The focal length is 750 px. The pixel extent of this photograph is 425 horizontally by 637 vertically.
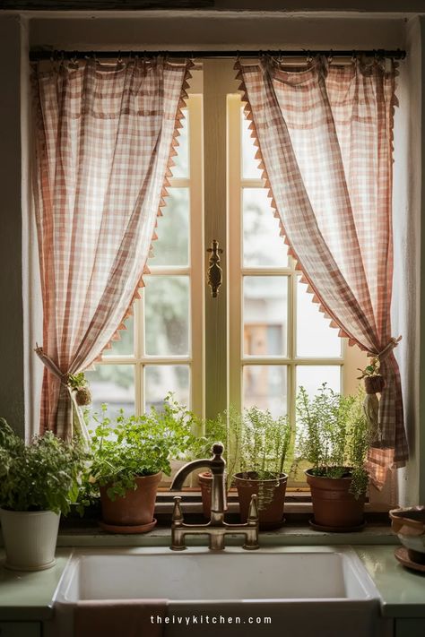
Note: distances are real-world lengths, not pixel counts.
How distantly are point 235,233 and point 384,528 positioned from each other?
1206 mm

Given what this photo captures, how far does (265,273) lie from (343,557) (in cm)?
107

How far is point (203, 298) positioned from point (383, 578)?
1165mm

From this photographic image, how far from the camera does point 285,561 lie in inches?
96.6

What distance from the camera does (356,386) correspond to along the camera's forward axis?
2873 mm

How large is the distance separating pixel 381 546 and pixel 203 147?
1.54 m

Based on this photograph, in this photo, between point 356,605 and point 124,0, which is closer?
point 356,605

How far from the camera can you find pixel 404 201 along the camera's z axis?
8.64 ft

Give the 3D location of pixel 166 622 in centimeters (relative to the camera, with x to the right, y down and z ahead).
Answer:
(-13, 84, 207)

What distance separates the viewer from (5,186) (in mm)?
2531

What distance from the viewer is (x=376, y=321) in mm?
2615

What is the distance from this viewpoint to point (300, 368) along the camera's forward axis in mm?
2881

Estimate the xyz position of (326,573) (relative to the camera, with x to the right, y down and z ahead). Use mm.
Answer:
(373, 834, 2445)

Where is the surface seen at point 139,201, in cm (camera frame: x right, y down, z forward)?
(-25, -41, 259)

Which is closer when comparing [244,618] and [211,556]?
[244,618]

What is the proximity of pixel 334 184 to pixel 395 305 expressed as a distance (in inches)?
19.7

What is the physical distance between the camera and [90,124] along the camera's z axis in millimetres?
2613

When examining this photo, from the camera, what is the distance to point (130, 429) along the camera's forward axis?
261 centimetres

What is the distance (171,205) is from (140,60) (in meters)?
0.54

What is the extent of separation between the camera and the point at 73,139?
2629 mm
